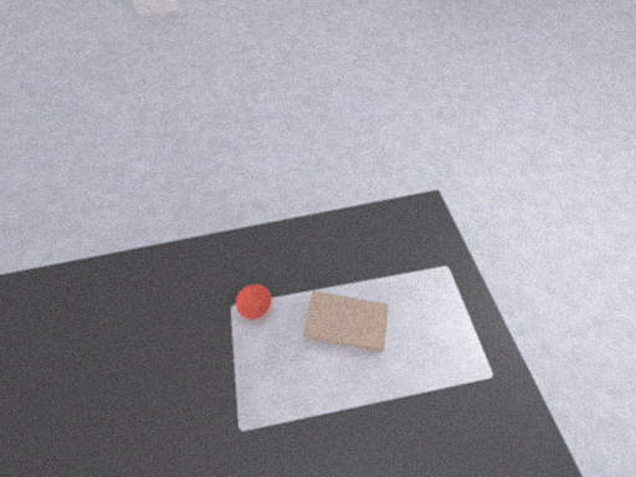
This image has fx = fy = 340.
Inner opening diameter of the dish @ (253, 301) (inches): 3.2
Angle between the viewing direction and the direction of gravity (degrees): 29
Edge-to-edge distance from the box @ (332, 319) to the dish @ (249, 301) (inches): 3.5
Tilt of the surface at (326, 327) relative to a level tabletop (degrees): 0
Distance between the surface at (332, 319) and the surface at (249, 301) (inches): 8.1
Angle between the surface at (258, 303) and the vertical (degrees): 89
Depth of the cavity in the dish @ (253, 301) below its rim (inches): 0.7
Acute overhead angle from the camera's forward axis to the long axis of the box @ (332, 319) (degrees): 79
